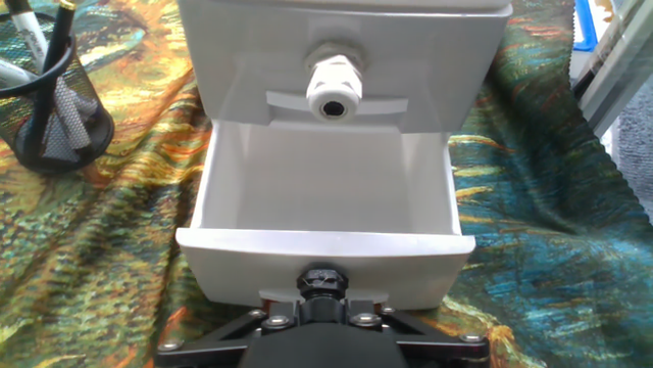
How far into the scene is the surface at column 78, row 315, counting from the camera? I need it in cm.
Maybe 32.5 centimeters.
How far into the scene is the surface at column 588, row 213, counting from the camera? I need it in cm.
Maybe 38.0 centimeters.
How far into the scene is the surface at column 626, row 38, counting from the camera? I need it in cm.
Maybe 31.0 centimeters.
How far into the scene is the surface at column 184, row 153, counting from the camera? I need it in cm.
Maybe 41.4 centimeters.
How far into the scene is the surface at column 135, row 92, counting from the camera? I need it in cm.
Maybe 45.5 centimeters.
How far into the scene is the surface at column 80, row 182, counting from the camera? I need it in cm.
Maybe 39.0 centimeters.
